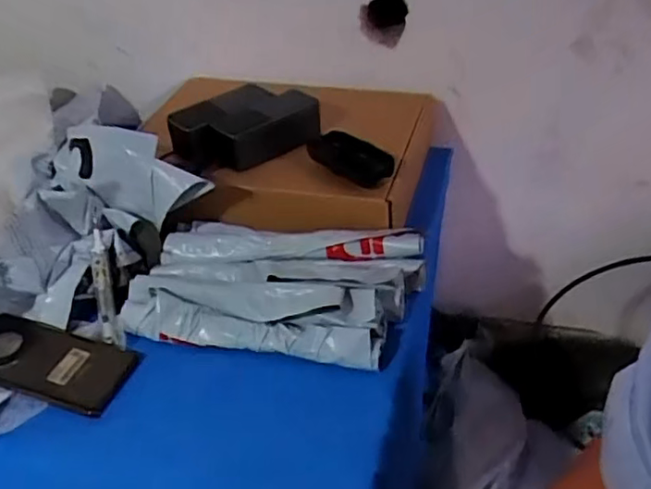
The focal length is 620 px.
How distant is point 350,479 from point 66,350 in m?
0.306

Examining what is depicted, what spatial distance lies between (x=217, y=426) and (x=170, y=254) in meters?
0.208

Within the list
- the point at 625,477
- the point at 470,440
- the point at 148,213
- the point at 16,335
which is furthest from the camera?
the point at 470,440

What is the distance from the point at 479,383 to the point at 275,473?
0.547m

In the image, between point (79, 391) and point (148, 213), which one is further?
point (148, 213)

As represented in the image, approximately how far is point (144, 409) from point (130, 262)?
0.184 meters

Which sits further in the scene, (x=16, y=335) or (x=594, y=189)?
(x=594, y=189)

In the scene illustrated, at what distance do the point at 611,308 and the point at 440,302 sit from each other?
0.884ft

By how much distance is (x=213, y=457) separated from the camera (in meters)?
0.532

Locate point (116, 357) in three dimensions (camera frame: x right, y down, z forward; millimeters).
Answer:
(-202, 110, 602)

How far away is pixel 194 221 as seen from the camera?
2.329ft

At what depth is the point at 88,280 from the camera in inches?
25.63

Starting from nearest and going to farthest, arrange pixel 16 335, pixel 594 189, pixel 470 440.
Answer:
pixel 16 335 < pixel 594 189 < pixel 470 440

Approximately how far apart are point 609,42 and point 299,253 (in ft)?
1.405

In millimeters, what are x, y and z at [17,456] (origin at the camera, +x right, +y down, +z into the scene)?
(-261, 179, 527)

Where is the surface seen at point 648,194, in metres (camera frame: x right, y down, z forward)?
(0.445, -0.069, 0.843)

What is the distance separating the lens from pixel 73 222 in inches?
27.15

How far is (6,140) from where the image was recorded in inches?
30.07

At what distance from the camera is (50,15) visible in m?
0.934

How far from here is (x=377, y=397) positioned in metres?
0.551

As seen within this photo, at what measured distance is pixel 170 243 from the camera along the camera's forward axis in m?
0.676

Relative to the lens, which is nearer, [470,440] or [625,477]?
[625,477]

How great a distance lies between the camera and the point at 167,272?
0.650 meters
